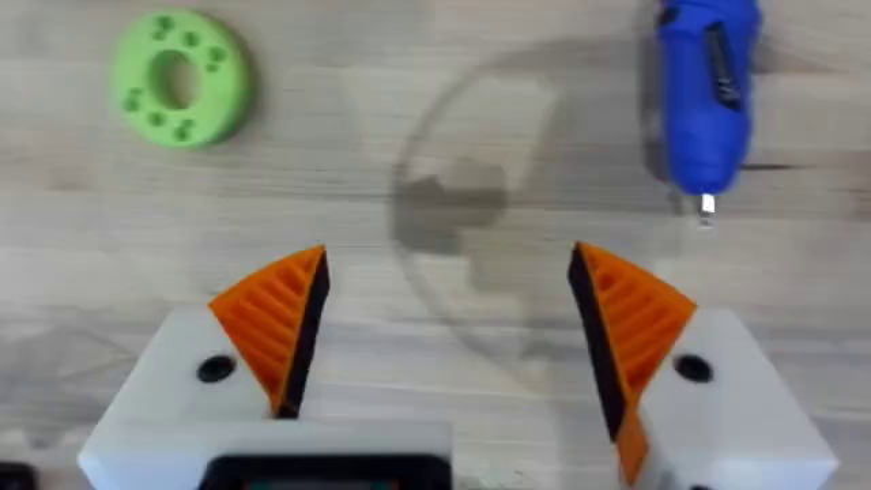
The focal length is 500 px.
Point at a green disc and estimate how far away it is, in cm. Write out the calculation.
Position in the image: (173, 33)
Edge pixels: (114, 78), (249, 78)
Apparent span = 249 - 114 = 135 px
Real span ≈ 9.0 cm
Depth = focal length × real span / apparent span = 500 × 9.0 / 135 = 33.3 cm
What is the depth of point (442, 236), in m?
0.35
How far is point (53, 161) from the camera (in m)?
0.37
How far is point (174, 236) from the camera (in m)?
0.37
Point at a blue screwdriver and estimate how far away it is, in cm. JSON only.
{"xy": [709, 27], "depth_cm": 27.0}
